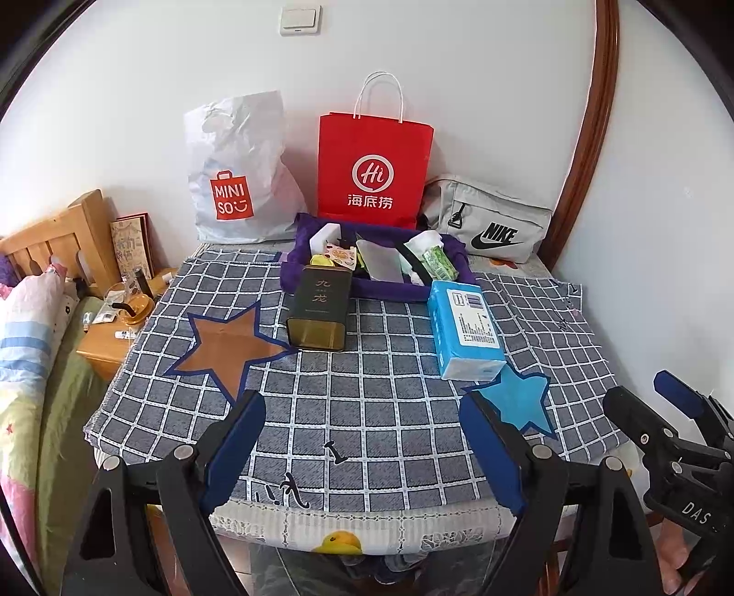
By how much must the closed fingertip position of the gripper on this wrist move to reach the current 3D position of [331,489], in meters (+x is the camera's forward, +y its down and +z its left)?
(0.136, 0.152, 0.033)

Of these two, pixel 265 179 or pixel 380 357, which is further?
pixel 265 179

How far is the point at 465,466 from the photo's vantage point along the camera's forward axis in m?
0.297

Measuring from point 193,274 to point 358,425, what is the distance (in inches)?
16.54

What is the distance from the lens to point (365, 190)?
563 millimetres

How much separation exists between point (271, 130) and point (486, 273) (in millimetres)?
538

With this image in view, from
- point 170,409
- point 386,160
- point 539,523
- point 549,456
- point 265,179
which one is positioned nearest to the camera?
point 539,523

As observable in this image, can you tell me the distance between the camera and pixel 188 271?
0.490 meters

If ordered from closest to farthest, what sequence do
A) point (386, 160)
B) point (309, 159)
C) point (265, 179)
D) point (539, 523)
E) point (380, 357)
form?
point (539, 523) < point (380, 357) < point (265, 179) < point (386, 160) < point (309, 159)

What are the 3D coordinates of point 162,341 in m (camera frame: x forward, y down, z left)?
(0.362, 0.036, 0.314)

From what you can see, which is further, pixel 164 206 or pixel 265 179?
pixel 164 206

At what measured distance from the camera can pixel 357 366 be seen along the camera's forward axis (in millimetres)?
392

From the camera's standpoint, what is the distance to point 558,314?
537 millimetres

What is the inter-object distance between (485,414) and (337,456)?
249 millimetres

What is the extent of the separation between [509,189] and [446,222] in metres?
0.273

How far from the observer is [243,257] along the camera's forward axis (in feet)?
1.758

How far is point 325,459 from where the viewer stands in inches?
11.52

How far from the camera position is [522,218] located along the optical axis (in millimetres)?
593

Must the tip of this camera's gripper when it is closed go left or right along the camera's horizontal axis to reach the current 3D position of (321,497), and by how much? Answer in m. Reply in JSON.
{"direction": "left", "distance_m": 0.044}

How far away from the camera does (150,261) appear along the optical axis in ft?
2.324

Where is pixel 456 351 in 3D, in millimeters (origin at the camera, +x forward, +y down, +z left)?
(357, 44, -124)

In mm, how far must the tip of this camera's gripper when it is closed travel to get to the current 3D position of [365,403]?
232

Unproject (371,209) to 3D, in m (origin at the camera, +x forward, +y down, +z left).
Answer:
(0.595, -0.243, -0.020)

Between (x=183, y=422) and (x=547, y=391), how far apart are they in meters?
0.535

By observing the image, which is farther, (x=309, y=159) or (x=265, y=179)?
(x=309, y=159)

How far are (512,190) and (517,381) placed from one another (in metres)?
0.579

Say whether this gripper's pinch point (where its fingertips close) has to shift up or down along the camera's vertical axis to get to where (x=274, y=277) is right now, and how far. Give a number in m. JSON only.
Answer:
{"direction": "up", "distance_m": 0.111}
